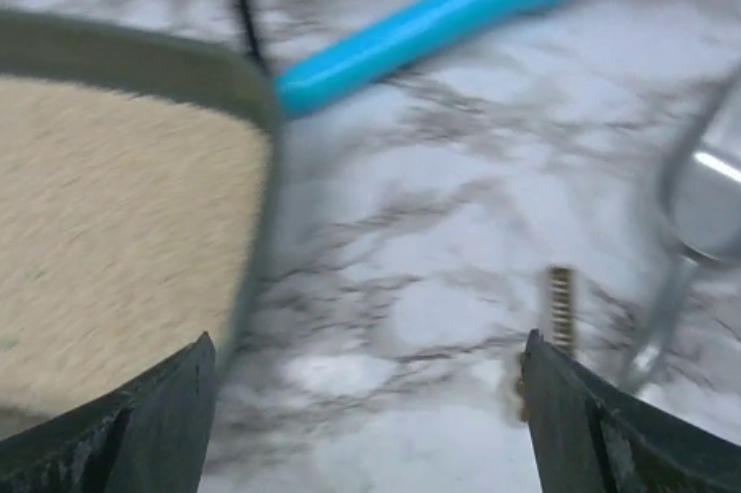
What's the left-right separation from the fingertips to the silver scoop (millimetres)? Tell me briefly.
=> Roughly 215 millimetres right.
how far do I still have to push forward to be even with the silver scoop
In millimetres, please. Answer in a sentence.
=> It's 207 millimetres.
